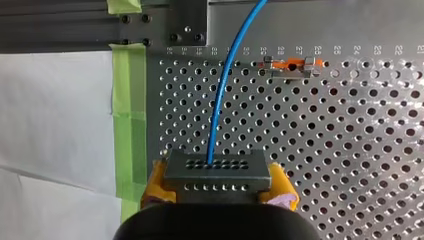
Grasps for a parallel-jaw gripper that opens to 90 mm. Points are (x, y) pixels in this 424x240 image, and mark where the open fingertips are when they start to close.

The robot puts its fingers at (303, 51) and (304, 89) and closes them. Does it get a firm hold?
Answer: Yes

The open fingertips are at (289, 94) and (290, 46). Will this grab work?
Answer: Yes

